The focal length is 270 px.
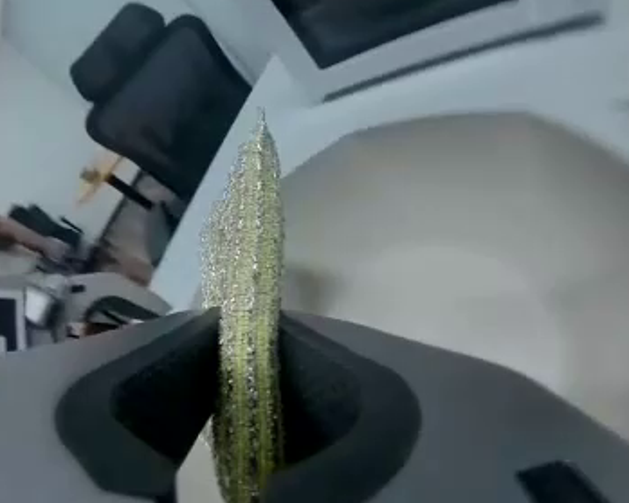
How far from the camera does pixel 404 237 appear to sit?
0.23 meters

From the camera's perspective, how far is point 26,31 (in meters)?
1.07

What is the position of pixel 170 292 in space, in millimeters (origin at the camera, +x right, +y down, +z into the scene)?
(-217, 74, 396)

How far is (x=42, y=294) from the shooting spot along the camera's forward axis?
5.54 inches

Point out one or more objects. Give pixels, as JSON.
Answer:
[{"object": "scrubber", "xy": [249, 287]}]

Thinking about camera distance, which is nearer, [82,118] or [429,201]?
[429,201]

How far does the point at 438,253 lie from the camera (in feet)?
0.72

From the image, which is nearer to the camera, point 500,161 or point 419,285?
point 500,161

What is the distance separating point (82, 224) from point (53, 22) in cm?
228.7

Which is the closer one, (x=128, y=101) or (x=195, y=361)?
(x=195, y=361)

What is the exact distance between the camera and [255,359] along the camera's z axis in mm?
93

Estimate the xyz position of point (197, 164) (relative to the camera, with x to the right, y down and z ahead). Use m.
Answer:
(-0.382, -0.275, 0.810)

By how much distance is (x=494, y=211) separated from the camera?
0.622ft

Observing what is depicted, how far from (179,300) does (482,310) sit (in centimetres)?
36.0

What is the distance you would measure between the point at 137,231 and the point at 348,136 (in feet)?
9.29

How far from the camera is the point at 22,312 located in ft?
0.43

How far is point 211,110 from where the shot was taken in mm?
760

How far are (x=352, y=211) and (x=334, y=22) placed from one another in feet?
0.77
